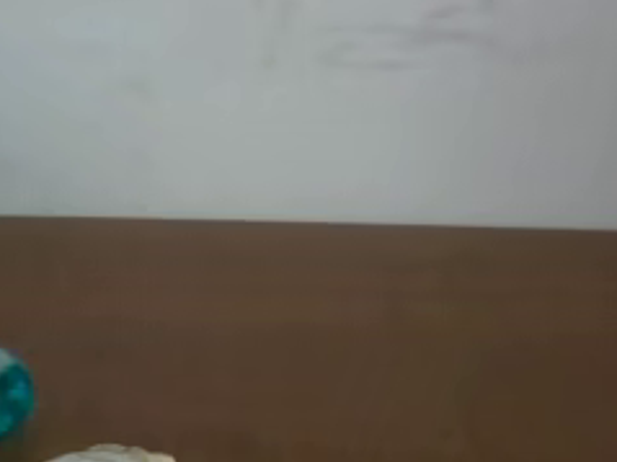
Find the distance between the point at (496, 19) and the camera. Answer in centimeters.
58.2 cm
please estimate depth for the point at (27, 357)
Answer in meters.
0.444 m
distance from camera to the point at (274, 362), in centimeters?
45.7 cm
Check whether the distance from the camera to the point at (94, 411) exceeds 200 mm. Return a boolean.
True
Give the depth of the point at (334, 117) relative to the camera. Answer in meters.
0.603 m
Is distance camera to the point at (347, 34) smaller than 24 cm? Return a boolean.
False
